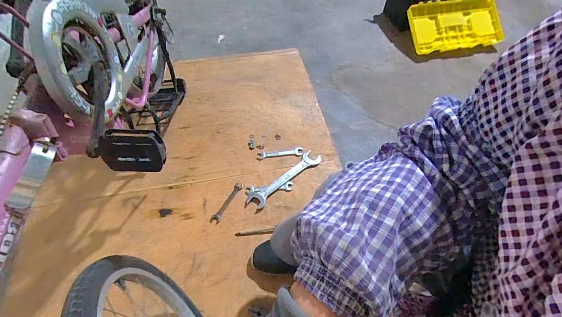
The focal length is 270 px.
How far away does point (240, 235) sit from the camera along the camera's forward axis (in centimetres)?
77.5

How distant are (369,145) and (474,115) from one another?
2.415 ft

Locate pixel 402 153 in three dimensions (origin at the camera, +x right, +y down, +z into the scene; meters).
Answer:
(0.129, -0.005, 0.283)

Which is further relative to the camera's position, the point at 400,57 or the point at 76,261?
the point at 400,57

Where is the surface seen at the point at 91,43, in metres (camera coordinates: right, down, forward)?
(-0.341, -0.206, 0.479)

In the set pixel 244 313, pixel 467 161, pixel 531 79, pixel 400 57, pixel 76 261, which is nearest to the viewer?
pixel 531 79

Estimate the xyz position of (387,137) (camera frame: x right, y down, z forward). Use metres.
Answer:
(0.398, -0.076, 0.992)

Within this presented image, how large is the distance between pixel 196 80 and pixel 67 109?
721 mm

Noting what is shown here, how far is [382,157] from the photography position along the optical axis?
0.33 meters

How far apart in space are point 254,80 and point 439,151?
942 millimetres

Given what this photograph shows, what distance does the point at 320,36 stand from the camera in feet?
4.30

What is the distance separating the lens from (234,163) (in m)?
0.91

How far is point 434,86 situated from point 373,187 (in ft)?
3.66

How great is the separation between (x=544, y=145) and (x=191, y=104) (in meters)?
1.02

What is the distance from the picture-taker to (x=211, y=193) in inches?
33.14

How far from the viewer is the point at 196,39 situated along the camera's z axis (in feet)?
4.40

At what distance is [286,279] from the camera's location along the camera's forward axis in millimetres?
703

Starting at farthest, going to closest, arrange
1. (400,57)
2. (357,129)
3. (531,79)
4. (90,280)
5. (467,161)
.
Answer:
(400,57), (357,129), (90,280), (467,161), (531,79)

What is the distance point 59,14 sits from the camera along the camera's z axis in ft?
1.29

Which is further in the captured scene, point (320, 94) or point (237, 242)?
point (320, 94)

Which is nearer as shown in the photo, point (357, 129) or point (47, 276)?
point (47, 276)

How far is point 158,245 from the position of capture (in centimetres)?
76.1

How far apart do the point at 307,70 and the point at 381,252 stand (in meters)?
1.02
